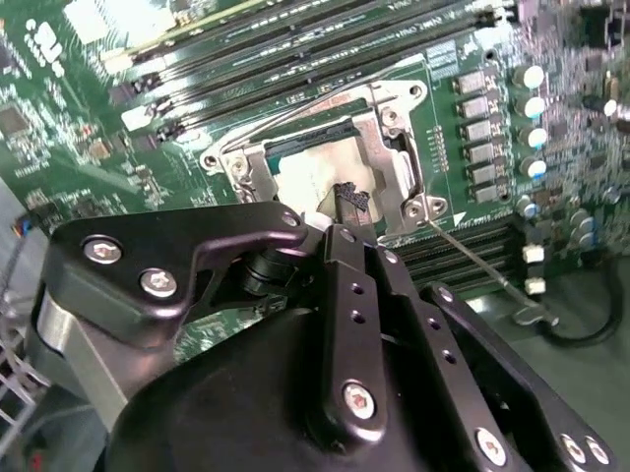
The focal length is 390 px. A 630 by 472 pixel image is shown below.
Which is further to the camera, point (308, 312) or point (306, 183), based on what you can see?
point (306, 183)

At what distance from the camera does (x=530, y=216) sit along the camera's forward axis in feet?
0.605

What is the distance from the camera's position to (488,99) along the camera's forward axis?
16.4 cm

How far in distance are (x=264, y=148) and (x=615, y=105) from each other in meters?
0.145

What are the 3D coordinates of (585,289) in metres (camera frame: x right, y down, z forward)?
(0.140, 0.029, 0.199)

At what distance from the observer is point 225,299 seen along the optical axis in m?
0.105

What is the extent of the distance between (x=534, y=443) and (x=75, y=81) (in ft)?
0.646

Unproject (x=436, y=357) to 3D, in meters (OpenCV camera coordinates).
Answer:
(0.026, 0.026, 0.082)

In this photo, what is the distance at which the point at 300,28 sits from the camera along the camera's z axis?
14.8 cm

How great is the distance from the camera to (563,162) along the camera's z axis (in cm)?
17.9

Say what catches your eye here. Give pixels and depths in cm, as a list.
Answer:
- locking lever [500, 279]: 20.8 cm

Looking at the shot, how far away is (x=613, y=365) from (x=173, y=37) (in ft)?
0.742

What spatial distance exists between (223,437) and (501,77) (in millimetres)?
168

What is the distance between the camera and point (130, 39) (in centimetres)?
15.1

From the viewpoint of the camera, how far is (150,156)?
0.175 metres

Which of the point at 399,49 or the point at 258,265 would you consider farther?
the point at 399,49

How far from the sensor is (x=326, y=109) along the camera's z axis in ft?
0.541

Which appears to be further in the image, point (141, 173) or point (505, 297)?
point (505, 297)
